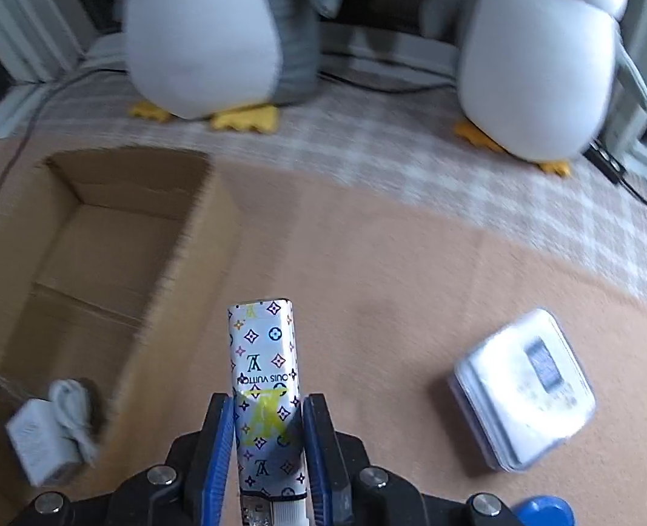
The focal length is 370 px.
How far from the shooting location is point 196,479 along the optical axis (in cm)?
6.7

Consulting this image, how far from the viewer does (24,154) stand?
0.34 metres

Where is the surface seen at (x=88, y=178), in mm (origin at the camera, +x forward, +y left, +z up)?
(243, 177, 71)

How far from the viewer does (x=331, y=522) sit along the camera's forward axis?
61 millimetres

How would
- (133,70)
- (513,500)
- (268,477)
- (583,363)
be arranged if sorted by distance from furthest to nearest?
(133,70), (583,363), (513,500), (268,477)

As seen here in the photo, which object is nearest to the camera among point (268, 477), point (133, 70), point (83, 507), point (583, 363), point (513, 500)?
point (83, 507)

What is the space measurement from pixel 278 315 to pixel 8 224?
0.777 feet

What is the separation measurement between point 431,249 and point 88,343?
23.6 cm

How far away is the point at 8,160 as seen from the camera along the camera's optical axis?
336 mm

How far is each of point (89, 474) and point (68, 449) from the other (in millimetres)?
69

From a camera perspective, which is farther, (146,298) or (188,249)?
(146,298)

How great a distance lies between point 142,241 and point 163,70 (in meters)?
0.15

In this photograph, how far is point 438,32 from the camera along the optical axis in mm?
236

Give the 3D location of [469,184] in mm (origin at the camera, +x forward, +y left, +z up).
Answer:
(264, -111, 60)

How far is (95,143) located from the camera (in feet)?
1.05

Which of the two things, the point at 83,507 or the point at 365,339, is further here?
the point at 365,339

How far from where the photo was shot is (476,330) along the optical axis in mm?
209

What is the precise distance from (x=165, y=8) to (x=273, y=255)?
212 mm

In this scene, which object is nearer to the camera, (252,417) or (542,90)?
(252,417)

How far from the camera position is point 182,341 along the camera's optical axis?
0.19m

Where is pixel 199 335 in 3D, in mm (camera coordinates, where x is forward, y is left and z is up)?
(213, 74, -43)

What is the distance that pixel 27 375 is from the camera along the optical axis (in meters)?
0.20

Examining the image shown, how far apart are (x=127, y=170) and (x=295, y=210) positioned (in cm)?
12.0
